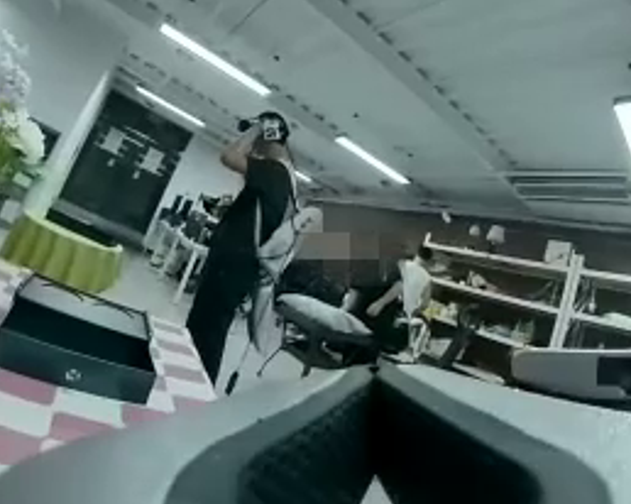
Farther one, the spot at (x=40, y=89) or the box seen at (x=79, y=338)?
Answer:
the spot at (x=40, y=89)
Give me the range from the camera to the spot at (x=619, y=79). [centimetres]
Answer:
Depth: 183.0 cm.
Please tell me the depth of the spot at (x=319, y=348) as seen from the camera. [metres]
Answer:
The depth is 3.054 m.
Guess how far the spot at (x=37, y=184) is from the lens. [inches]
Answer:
Depth: 158.2 in.
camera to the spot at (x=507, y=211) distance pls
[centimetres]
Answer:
That's 425.6 cm.
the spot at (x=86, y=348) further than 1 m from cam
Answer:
No
